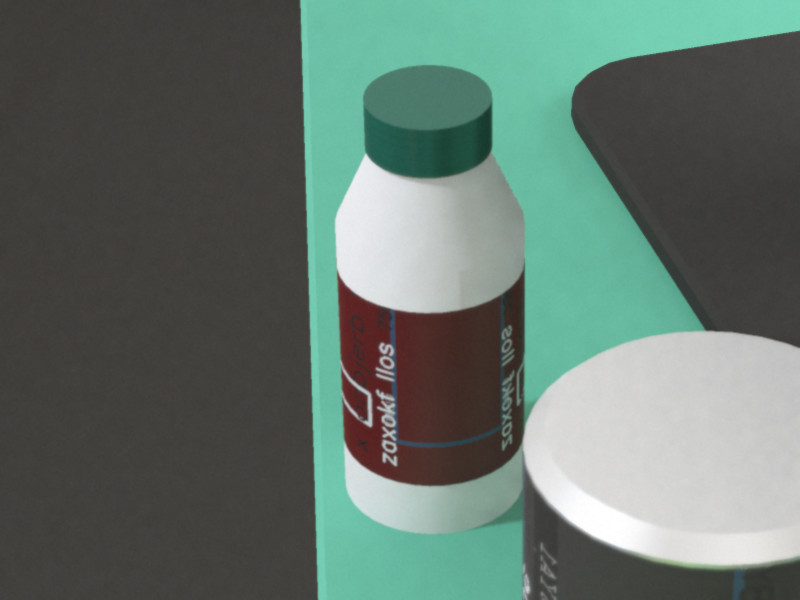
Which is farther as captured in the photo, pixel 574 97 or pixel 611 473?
pixel 574 97

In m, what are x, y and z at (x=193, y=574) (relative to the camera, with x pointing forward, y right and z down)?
(1.942, -0.141, 0.187)

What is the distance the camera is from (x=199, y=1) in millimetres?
2623

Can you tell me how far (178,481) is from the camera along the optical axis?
2.03 meters

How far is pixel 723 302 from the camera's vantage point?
2.521 ft

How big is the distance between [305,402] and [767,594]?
1.58 meters

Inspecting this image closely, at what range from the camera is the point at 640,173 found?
2.703 feet

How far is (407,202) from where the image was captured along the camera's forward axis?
2.163 ft

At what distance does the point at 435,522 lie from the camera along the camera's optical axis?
703 mm

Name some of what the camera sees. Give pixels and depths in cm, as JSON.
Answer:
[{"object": "bottle", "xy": [431, 309], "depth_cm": 66.7}]

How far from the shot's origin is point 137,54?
100.12 inches

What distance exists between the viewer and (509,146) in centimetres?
85.7

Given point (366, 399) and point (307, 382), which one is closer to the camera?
point (366, 399)

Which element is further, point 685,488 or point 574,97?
point 574,97

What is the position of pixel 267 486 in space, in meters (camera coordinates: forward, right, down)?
(2.021, -0.094, 0.132)

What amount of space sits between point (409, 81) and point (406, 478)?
3.90 inches

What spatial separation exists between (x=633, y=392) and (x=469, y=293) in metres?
0.11

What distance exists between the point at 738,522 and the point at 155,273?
1.74 metres
